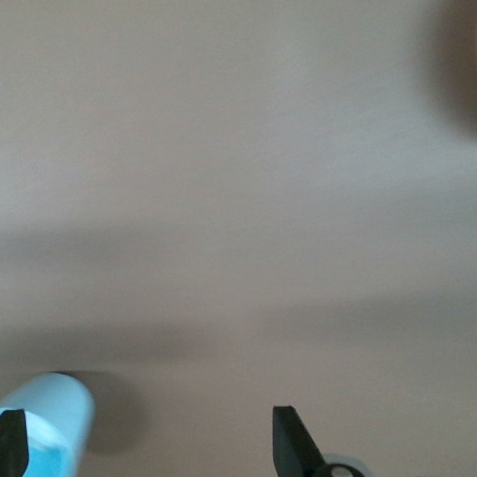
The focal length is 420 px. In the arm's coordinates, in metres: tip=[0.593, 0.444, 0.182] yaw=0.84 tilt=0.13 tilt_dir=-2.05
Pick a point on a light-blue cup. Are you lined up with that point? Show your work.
Light-blue cup: pixel (55, 399)
Going straight down, the gripper lands at: (190, 302)
Gap right in the picture: about -0.100 m
Gap up in the picture: about -0.067 m
Picture right, in the arm's axes = (cos(yaw), sin(yaw)) = (cos(0.84), sin(0.84)) = (0.667, 0.745)
Picture up, in the arm's axes = (-sin(yaw), cos(yaw)) = (-0.745, 0.667)
Move = gap right * picture right + gap up * picture up = -0.100 * (0.667, 0.745) + (-0.067) * (-0.745, 0.667) = (-0.017, -0.119) m
Target = tip + move = (0.593, 0.444) + (-0.017, -0.119) = (0.576, 0.325) m
Length of the move = sqrt((-0.017)^2 + (-0.119)^2) = 0.120 m
Lined up (within 0.02 m)? 0.120 >= 0.02, so no
